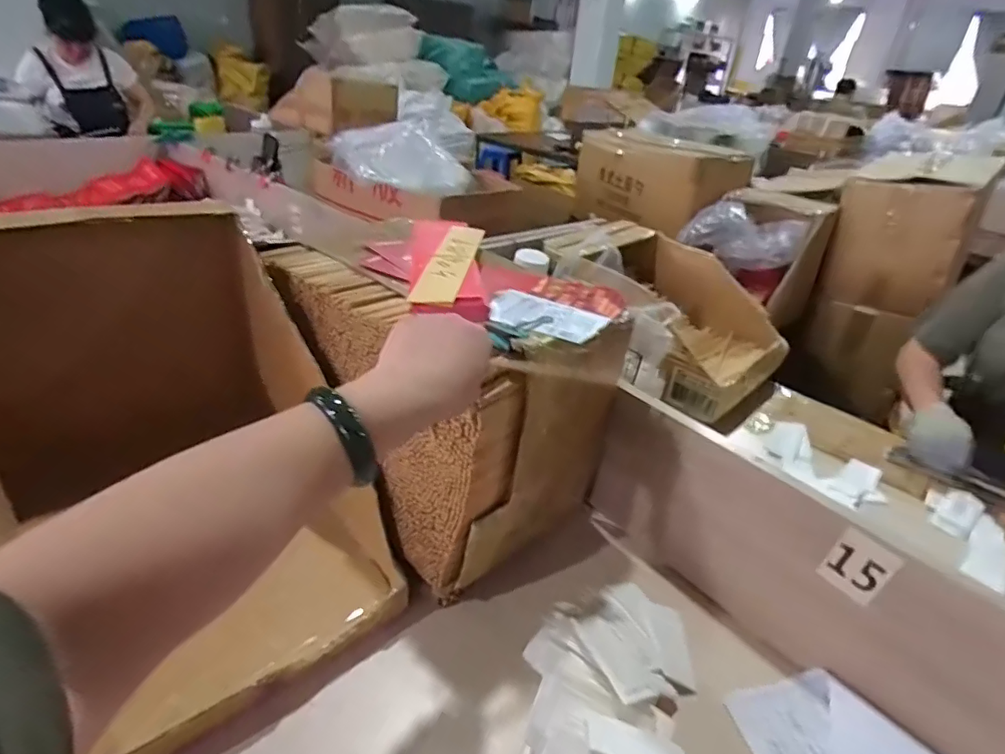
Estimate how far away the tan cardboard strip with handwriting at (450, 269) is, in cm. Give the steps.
Edge pixels: (445, 221), (445, 306)
Actual size ≈ 10.2 cm
Apparent size = 306 − 221 = 85 px
Focal length ≈ 540 px
Distance from the camera = focal length × actual size / apparent size = 540 × 10.2 / 85 = 64.8 cm
